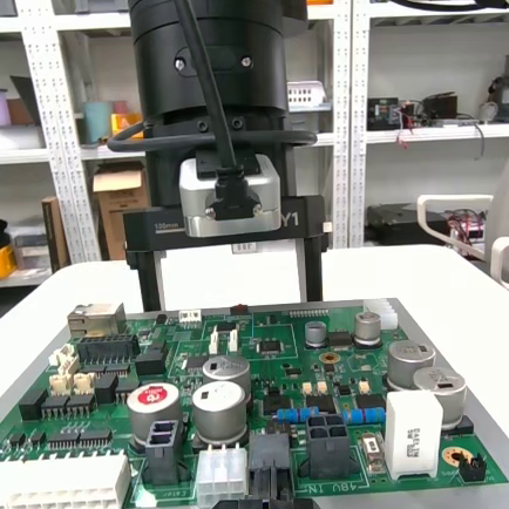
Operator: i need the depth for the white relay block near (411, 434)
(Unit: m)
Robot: It's roughly 0.135 meters from the lens.
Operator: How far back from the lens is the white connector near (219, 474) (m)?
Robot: The camera is 0.134 meters from the white connector near (219, 474).
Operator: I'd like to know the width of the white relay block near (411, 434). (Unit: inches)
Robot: I'd put it at 0.6 inches.
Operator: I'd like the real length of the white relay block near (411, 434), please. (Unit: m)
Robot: Somewhere around 0.026 meters.
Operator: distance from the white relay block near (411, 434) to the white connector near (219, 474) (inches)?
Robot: Looks like 2.3 inches.
